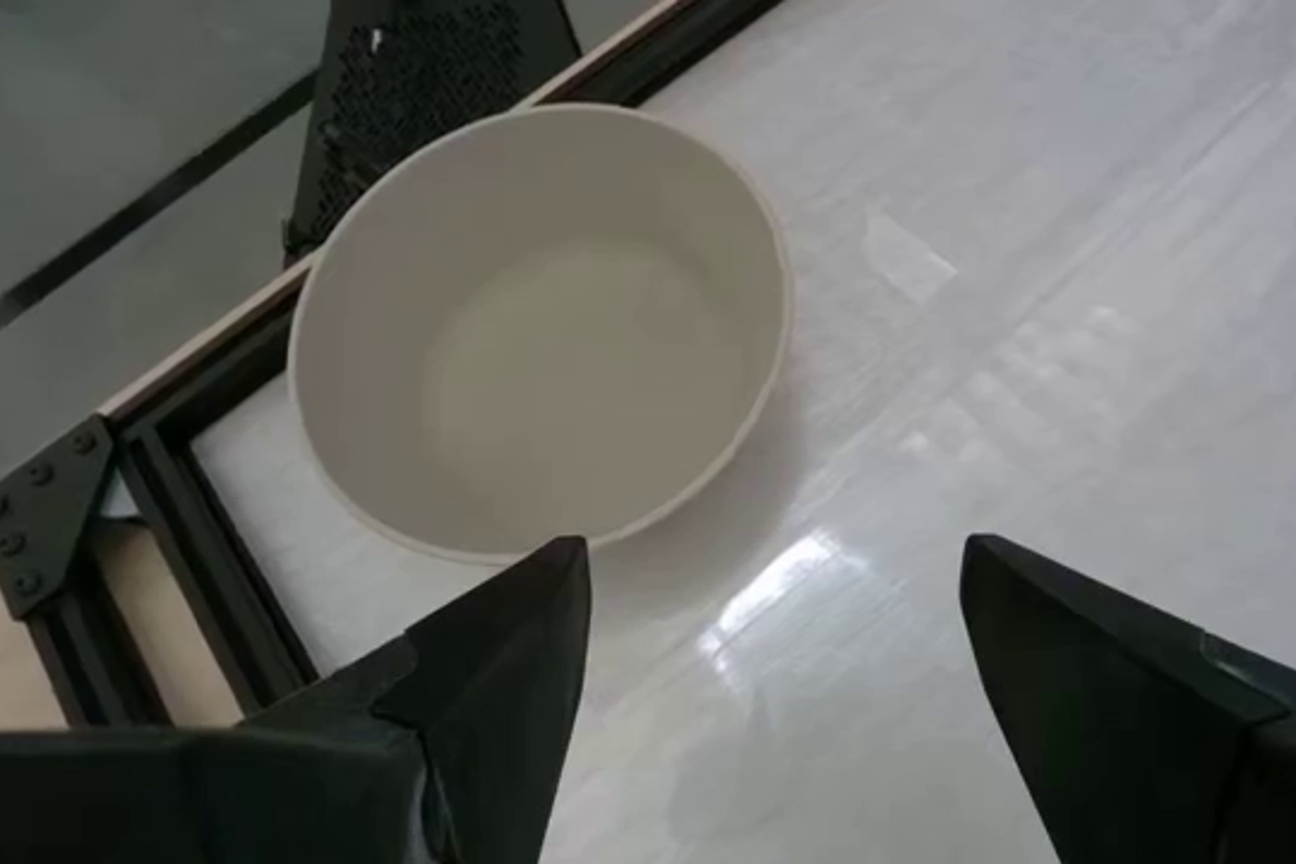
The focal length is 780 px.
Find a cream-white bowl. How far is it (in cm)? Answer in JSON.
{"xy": [538, 337], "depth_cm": 33.3}
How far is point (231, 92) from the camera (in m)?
1.802
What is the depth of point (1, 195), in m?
1.788
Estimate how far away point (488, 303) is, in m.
0.333
